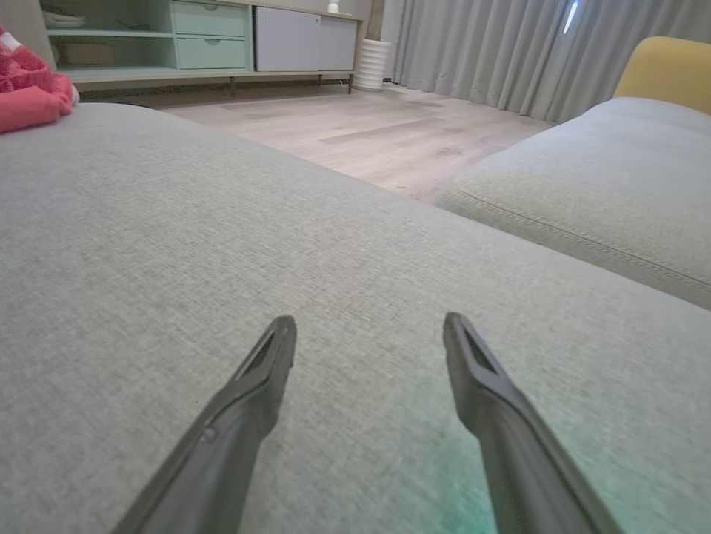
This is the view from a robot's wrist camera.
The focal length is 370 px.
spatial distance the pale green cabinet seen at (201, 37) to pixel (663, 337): 90.2 inches
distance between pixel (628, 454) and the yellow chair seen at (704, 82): 103.5 inches
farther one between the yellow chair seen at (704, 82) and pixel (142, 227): the yellow chair seen at (704, 82)
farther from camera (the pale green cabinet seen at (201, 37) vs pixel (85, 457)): the pale green cabinet seen at (201, 37)
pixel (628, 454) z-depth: 4.0 inches
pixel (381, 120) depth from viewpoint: 89.6 inches
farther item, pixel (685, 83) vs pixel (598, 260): pixel (685, 83)
